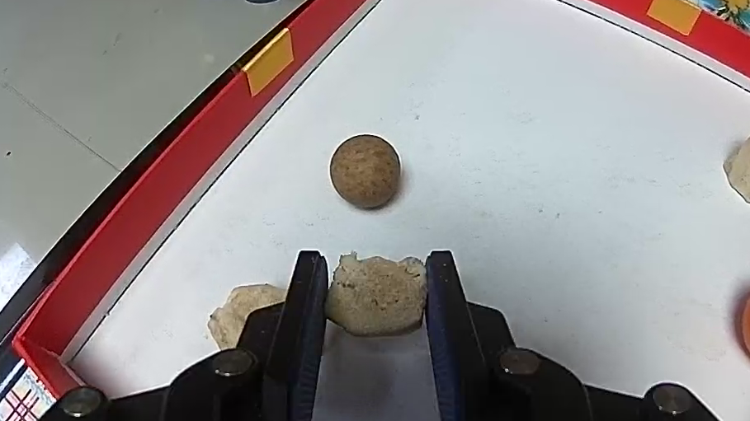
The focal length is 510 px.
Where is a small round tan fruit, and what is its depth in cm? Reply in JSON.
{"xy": [364, 166], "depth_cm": 15.1}
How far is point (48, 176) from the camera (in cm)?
110.4
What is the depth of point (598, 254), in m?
0.15
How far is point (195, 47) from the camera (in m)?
1.38
